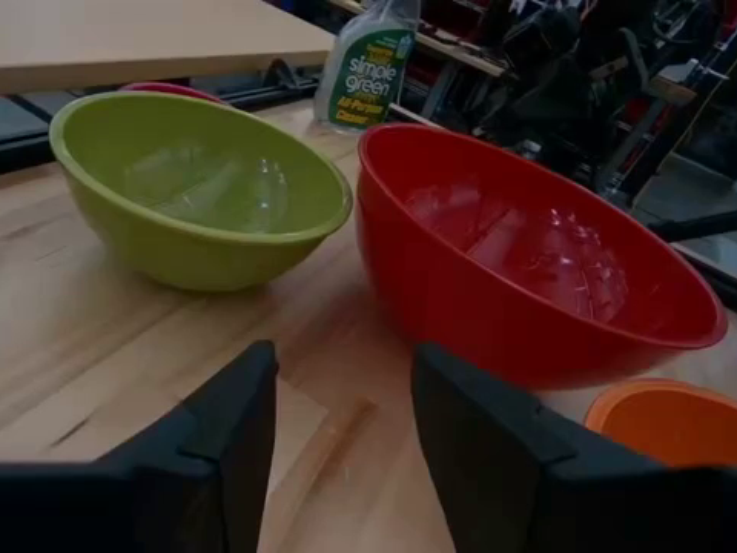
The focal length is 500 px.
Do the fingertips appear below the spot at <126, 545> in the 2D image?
no
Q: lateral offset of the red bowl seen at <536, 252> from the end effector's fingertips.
right: 18.2 cm
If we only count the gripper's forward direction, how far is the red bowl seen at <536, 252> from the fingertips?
~30.9 cm
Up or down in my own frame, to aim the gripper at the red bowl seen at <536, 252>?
down
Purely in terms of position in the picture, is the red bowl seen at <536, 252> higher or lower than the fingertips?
higher
